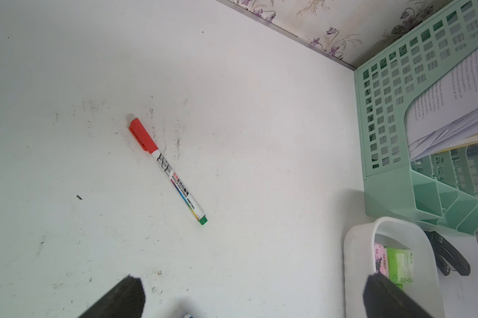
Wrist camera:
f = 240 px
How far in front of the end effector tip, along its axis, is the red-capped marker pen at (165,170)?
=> 18 centimetres in the pointing direction.
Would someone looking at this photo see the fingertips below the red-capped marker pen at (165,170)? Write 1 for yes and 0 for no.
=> 1.
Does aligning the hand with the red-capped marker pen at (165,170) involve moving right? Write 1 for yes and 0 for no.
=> 0
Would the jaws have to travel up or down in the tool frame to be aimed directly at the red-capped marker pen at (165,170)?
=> It's down.
